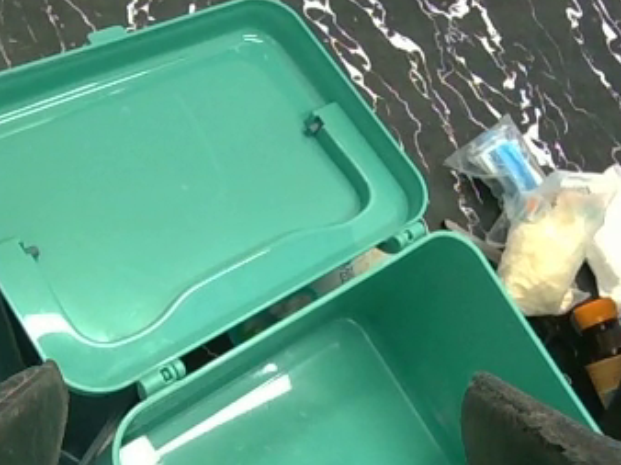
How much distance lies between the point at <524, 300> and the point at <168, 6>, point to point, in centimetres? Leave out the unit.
32.4
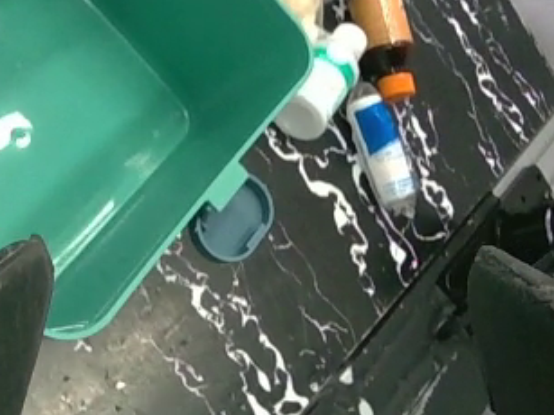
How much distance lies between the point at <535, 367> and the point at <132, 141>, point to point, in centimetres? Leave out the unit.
36.4
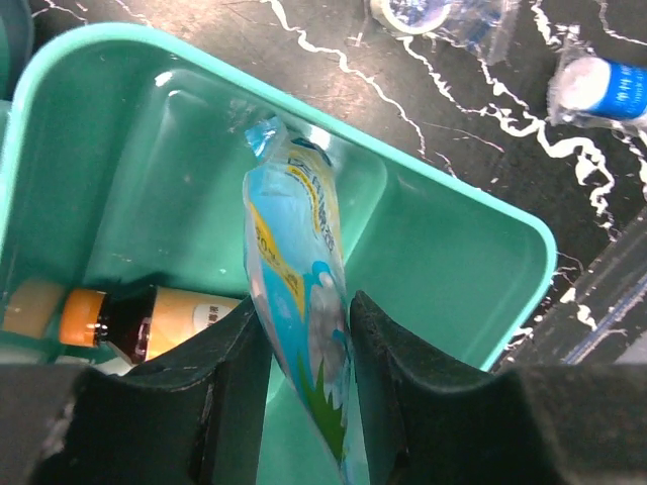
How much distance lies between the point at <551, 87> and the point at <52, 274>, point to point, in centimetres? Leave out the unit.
27.4
